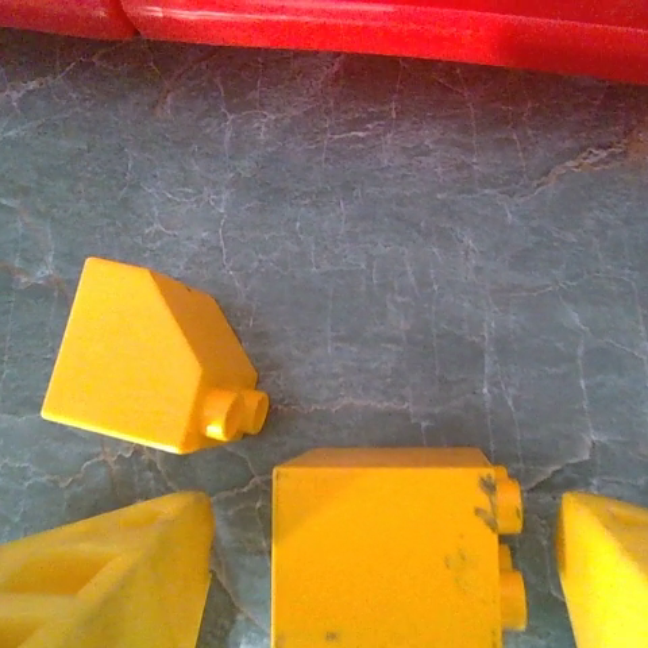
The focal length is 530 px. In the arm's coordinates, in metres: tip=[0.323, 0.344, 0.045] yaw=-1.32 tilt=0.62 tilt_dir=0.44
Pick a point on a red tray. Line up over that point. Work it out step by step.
Red tray: at (419, 34)
Where the gripper would land: (385, 518)
Offset right in the picture ~ 0.008 m
Offset up in the picture ~ 0.090 m
Picture right, in the arm's axes = (cos(yaw), sin(yaw)) = (cos(-1.32), sin(-1.32)) = (0.248, -0.969)
Picture up, in the arm's axes = (-sin(yaw), cos(yaw)) = (0.969, 0.248)
Move = offset right * picture right + offset up * picture up = 0.008 * (0.248, -0.969) + 0.090 * (0.969, 0.248) = (0.089, 0.015) m
New position = tip + move = (0.323, 0.344) + (0.089, 0.015) = (0.412, 0.359) m
Length of the move = sqrt(0.089**2 + 0.015**2) = 0.090 m
Lined up already (within 0.02 m)? 0.090 >= 0.02, so no
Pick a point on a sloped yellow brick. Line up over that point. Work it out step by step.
Sloped yellow brick: at (149, 358)
Where the gripper would land: (385, 518)
Offset right in the picture ~ -0.043 m
Offset up in the picture ~ 0.029 m
Picture right, in the arm's axes = (cos(yaw), sin(yaw)) = (cos(-1.32), sin(-1.32)) = (0.248, -0.969)
Picture up, in the arm's axes = (-sin(yaw), cos(yaw)) = (0.969, 0.248)
Move = offset right * picture right + offset up * picture up = -0.043 * (0.248, -0.969) + 0.029 * (0.969, 0.248) = (0.017, 0.049) m
New position = tip + move = (0.323, 0.344) + (0.017, 0.049) = (0.340, 0.393) m
Length of the move = sqrt(0.017**2 + 0.049**2) = 0.052 m
Lined up already (within 0.02 m)? 0.052 >= 0.02, so no
